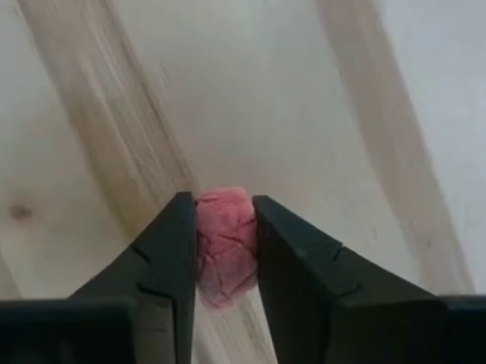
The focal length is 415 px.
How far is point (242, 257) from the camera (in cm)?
9.9
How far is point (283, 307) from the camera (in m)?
0.08
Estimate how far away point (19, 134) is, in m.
0.12
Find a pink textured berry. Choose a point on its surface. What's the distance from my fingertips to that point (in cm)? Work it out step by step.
Where the fingertips would meet: pixel (235, 211), depth ≈ 10.9 cm
Pink textured berry: pixel (224, 263), depth ≈ 9.8 cm
Ahead = object depth - fingertip depth = 9.8 - 10.9 = -1.1 cm
Right of the fingertips ≈ -0.4 cm
Down from the fingertips ≈ 1.1 cm
Distance = √(ahead² + right² + down²) = √((-1.1)² + (-0.4)² + 1.1²) = 1.6 cm
